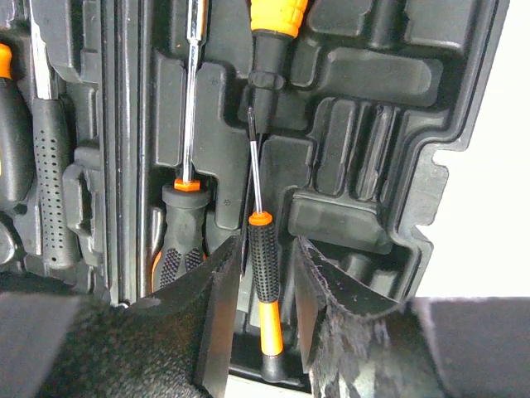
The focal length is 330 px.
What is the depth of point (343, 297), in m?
0.08
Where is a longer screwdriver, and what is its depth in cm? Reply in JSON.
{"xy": [186, 166], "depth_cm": 16.4}
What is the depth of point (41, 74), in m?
0.17
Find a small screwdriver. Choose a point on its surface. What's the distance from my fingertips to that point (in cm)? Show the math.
Where the fingertips would meet: at (266, 243), depth ≈ 14.9 cm
Small screwdriver: at (263, 274), depth ≈ 15.7 cm
Ahead = object depth - fingertip depth = 15.7 - 14.9 = 0.8 cm
Right of the fingertips ≈ -0.1 cm
Down from the fingertips ≈ 1.6 cm
Distance = sqrt(ahead^2 + right^2 + down^2) = sqrt(0.8^2 + (-0.1)^2 + 1.6^2) = 1.8 cm
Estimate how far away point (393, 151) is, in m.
0.14
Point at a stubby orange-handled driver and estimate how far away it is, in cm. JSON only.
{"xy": [277, 16], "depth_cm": 12.9}
